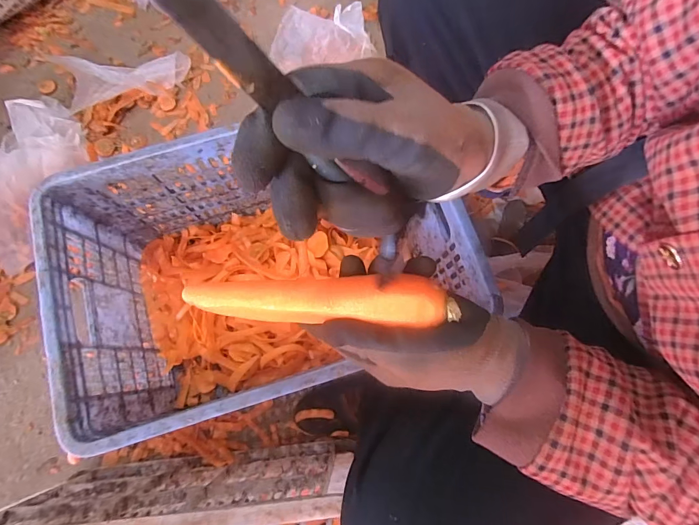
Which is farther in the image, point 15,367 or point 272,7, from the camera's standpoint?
point 272,7

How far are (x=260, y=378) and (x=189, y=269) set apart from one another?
0.227m

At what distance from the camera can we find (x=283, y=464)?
0.538 metres

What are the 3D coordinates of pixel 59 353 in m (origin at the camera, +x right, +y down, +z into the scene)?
(-0.329, 0.103, 0.425)

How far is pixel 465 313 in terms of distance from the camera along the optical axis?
0.272 metres

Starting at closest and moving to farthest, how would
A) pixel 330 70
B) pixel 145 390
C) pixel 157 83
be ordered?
pixel 330 70
pixel 145 390
pixel 157 83

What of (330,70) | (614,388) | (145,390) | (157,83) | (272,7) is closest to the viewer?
(330,70)

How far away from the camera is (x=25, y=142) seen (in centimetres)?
70.1

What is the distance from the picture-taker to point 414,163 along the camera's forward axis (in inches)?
7.21

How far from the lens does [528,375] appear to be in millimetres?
248

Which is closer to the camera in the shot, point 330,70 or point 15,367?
point 330,70

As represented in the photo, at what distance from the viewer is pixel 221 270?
0.658 metres

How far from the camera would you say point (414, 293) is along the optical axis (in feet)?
0.830

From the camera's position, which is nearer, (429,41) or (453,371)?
(453,371)

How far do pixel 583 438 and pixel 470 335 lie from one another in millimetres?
92

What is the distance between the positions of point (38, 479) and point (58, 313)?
38.7 cm

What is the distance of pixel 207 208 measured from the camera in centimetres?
64.7

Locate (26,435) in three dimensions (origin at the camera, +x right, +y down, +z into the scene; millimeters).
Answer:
(-555, 297, 643)

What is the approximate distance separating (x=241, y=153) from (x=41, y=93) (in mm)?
941

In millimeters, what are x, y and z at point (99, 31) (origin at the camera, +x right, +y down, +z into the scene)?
(-574, -532, 862)

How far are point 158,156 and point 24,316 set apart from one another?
1.553 feet

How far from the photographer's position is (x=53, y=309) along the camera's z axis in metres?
0.442

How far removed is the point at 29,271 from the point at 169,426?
549 millimetres
